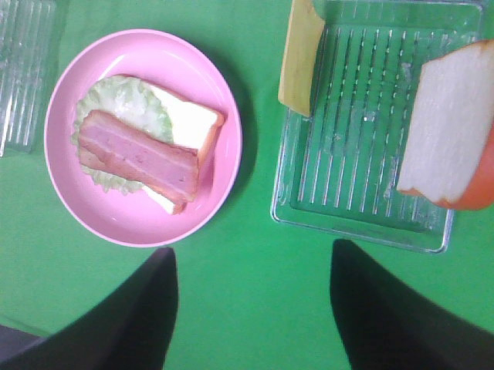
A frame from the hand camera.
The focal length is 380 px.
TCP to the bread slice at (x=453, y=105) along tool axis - 13.8 centimeters
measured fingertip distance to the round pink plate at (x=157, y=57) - 31.6 centimeters
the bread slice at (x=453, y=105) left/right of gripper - right
